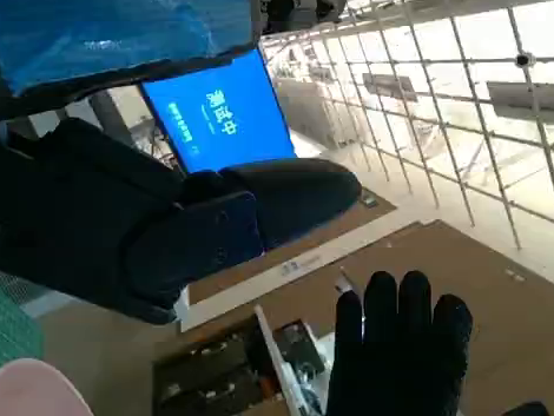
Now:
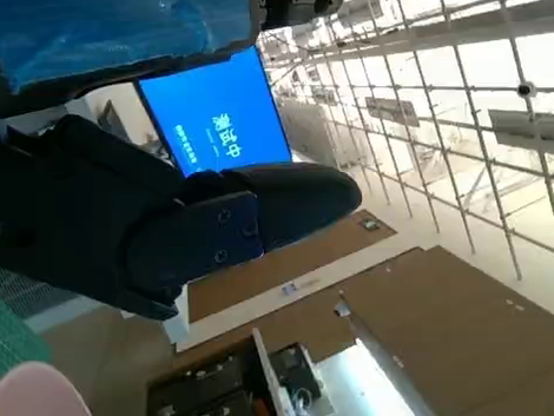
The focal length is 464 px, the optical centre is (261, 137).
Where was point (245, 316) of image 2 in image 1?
[247, 295]
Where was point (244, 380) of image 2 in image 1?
[248, 356]
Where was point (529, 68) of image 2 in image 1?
[527, 39]
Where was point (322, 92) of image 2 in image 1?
[319, 70]
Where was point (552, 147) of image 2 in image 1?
[551, 118]
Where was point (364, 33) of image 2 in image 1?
[360, 8]
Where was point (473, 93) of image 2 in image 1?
[471, 66]
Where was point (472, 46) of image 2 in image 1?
[469, 18]
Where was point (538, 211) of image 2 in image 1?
[537, 182]
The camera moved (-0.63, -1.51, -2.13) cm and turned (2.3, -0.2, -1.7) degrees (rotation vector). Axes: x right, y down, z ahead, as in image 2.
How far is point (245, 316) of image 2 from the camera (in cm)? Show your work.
Same point in image 1: (247, 295)
Lens distortion: small
Corrected for the turn = (247, 295) rotated by (-2.3, 0.2, 1.7) degrees = (243, 316)
Shift in x = 243 - 245 = -2 px, too small to triangulate
Depth ≈ 323.5 cm
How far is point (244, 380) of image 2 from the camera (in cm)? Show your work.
Same point in image 1: (248, 356)
Lens distortion: small
Corrected for the turn = (248, 356) rotated by (-2.3, 0.2, 1.7) degrees = (242, 379)
Shift in x = 242 - 244 = -2 px, too small to triangulate
Depth ≈ 264.9 cm
